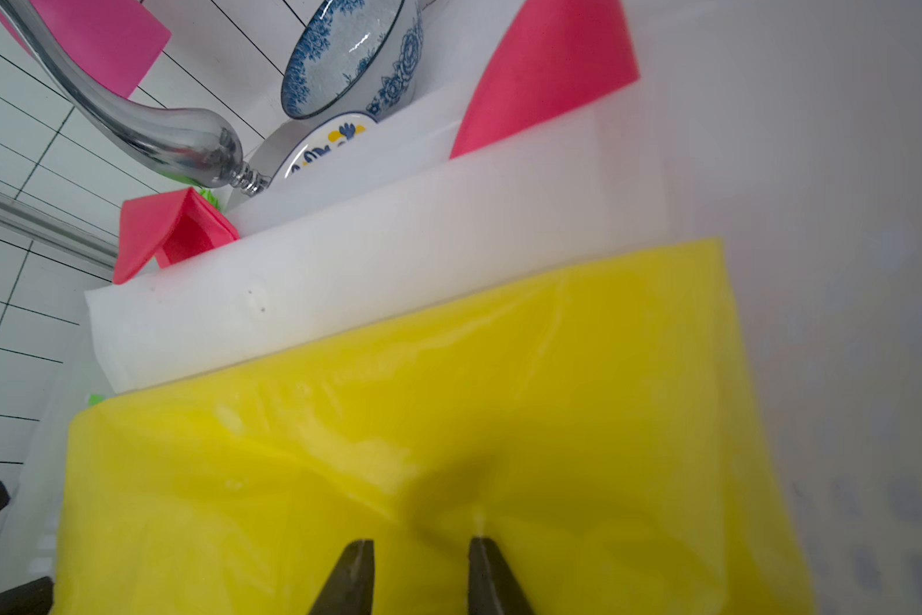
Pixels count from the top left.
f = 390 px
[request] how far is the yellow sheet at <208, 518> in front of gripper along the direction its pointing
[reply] ~0.036 meters
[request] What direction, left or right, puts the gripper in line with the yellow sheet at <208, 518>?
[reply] left
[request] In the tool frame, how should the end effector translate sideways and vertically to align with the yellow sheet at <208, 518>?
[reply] left: 0.077 meters, down: 0.029 meters
